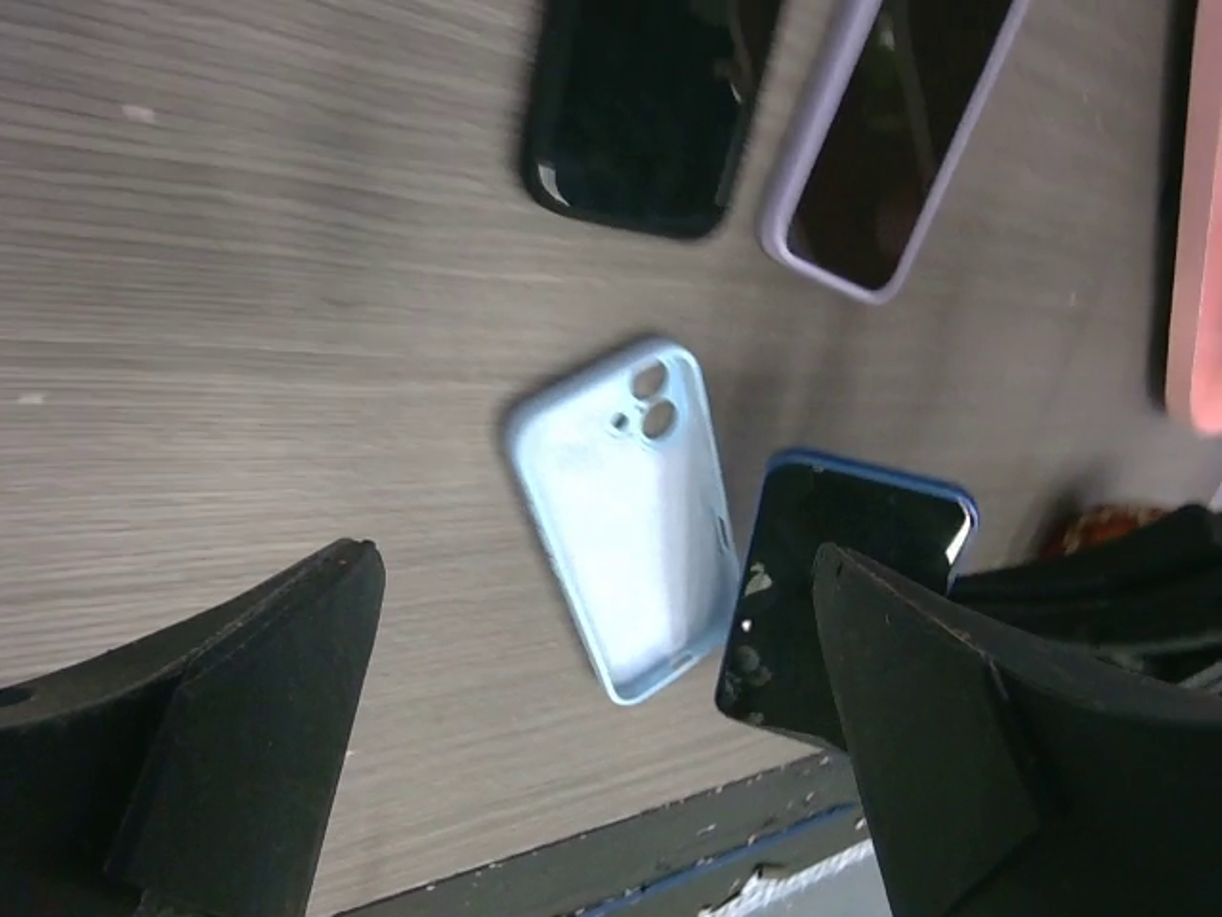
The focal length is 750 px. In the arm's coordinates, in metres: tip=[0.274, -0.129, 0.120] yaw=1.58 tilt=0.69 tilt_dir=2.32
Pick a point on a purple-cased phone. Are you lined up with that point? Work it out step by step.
Purple-cased phone: pixel (900, 134)
Spot straight below the gripper: (417, 397)
Offset right in the image ~ 0.185 m
Offset up in the image ~ 0.075 m
Image right, in the arm's axes = (cos(yaw), sin(yaw)) = (cos(1.58), sin(1.58)) = (-0.009, 1.000)
Image up, in the arm's axes = (-sin(yaw), cos(yaw)) = (-1.000, -0.009)
Move = offset right * image right + offset up * image up = 0.185 * (-0.009, 1.000) + 0.075 * (-1.000, -0.009) = (-0.077, 0.184) m
Target = tip + move = (0.274, -0.129) + (-0.077, 0.184) = (0.197, 0.055) m
Length of the move = sqrt((-0.077)**2 + 0.184**2) = 0.199 m
Lined up (within 0.02 m)? 0.199 >= 0.02, so no
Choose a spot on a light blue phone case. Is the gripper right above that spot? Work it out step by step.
Light blue phone case: pixel (619, 512)
Spot straight below the gripper: (417, 397)
Offset right in the image ~ 0.074 m
Offset up in the image ~ -0.061 m
Image right, in the arm's axes = (cos(yaw), sin(yaw)) = (cos(1.58), sin(1.58)) = (-0.009, 1.000)
Image up, in the arm's axes = (-sin(yaw), cos(yaw)) = (-1.000, -0.009)
Move = offset right * image right + offset up * image up = 0.074 * (-0.009, 1.000) + (-0.061) * (-1.000, -0.009) = (0.060, 0.075) m
Target = tip + move = (0.274, -0.129) + (0.060, 0.075) = (0.334, -0.054) m
Length of the move = sqrt(0.060**2 + 0.075**2) = 0.096 m
Lined up (within 0.02 m)? 0.096 >= 0.02, so no
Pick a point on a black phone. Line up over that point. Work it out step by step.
Black phone: pixel (638, 96)
Spot straight below the gripper: (417, 397)
Offset right in the image ~ 0.071 m
Offset up in the image ~ 0.085 m
Image right, in the arm's axes = (cos(yaw), sin(yaw)) = (cos(1.58), sin(1.58)) = (-0.009, 1.000)
Image up, in the arm's axes = (-sin(yaw), cos(yaw)) = (-1.000, -0.009)
Move = offset right * image right + offset up * image up = 0.071 * (-0.009, 1.000) + 0.085 * (-1.000, -0.009) = (-0.086, 0.070) m
Target = tip + move = (0.274, -0.129) + (-0.086, 0.070) = (0.188, -0.059) m
Length of the move = sqrt((-0.086)**2 + 0.070**2) = 0.111 m
Lined up before the move (within 0.02 m)? 0.111 >= 0.02, so no
